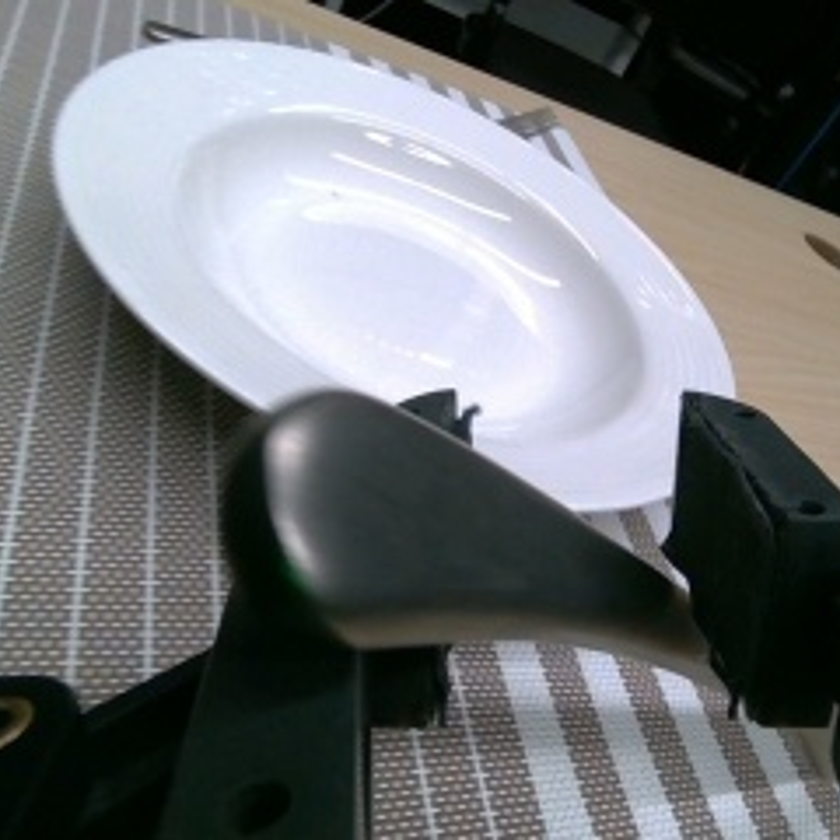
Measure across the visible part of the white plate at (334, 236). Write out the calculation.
True size ≈ 20.2 cm
Edges: (55, 152), (729, 376)
Apparent size = √((729 - 55)² + (376 - 152)²) = 710 px
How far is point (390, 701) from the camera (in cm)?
7.6
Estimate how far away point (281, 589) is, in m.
0.062
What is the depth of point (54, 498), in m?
0.156
